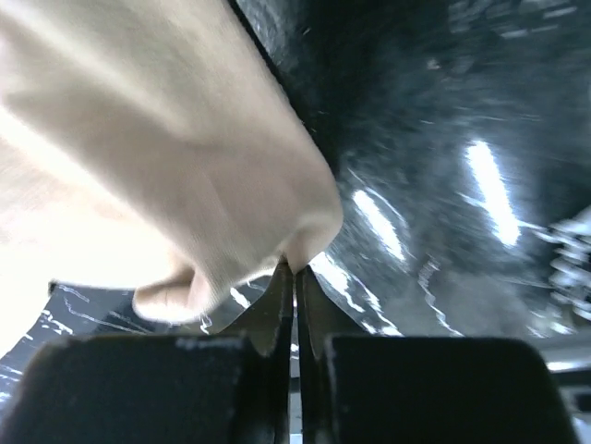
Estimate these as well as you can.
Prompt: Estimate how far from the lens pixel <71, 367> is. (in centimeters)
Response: 3.2 centimeters from the camera.

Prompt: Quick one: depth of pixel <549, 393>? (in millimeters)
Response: Around 31 millimeters.

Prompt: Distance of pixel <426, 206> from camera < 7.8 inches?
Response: yes

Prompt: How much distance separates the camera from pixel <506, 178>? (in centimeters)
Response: That's 11.6 centimeters.

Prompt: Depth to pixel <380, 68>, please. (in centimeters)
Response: The depth is 9.3 centimeters.

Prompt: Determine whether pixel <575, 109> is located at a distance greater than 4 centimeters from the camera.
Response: yes

